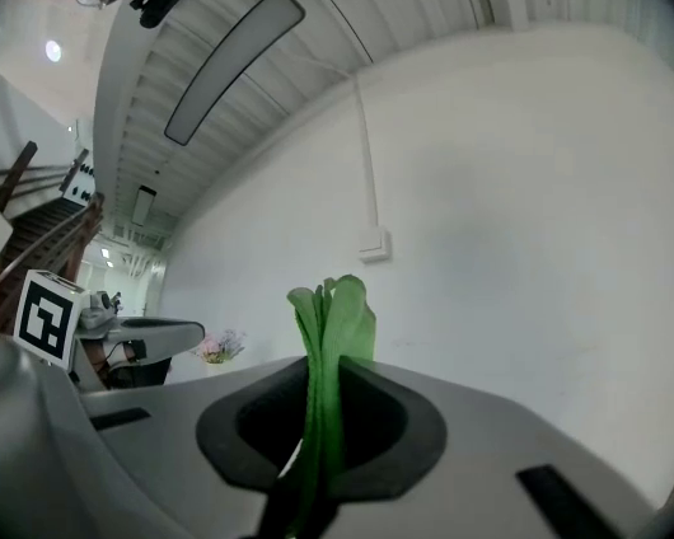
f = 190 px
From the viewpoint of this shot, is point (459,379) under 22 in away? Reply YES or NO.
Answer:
YES
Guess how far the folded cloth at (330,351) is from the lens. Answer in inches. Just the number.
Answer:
4.0
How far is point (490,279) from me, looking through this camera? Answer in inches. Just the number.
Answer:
14.8
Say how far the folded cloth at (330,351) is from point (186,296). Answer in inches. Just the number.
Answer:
72.5
